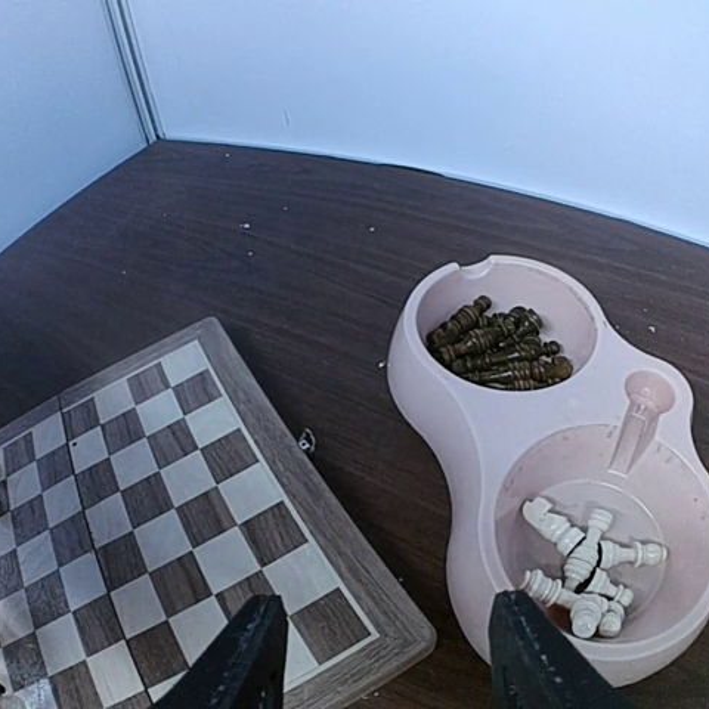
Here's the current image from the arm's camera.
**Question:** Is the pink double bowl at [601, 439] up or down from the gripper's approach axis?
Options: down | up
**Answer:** down

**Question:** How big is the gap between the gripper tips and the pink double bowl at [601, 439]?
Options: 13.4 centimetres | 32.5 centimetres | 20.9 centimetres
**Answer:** 20.9 centimetres

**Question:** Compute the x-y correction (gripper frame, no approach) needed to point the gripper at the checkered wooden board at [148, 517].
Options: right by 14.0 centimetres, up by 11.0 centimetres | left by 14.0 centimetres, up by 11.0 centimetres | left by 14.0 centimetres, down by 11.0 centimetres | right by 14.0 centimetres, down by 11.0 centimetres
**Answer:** left by 14.0 centimetres, down by 11.0 centimetres

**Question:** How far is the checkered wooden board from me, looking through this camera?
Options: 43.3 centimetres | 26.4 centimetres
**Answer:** 26.4 centimetres

